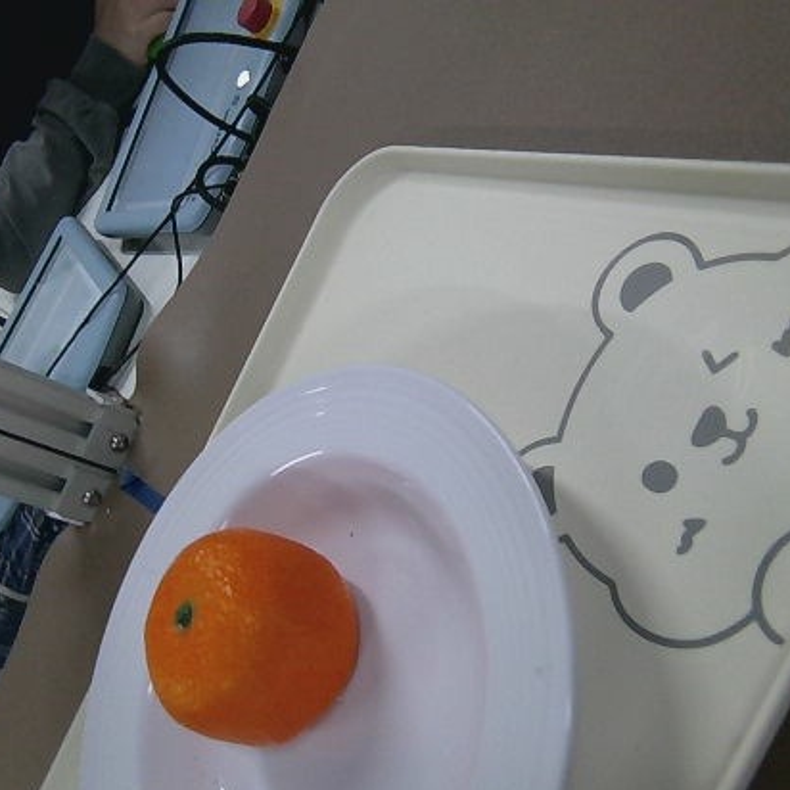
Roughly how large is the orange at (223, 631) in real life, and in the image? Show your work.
Real size ≈ 6.4 cm
Edge pixels: (147, 616), (356, 658)
Size in pixels = √((356 - 147)² + (658 - 616)²) = 213 px
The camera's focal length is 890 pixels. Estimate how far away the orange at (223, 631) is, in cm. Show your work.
Depth = focal length · real size / size in pixels = 890 · 6.4 / 213 = 26.7 cm
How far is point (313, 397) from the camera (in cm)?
29.0
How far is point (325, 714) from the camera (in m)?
0.274
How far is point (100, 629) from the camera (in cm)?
43.6
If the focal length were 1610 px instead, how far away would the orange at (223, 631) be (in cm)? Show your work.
Depth = focal length · real size / size in pixels = 1610 · 6.4 / 213 = 48.4 cm
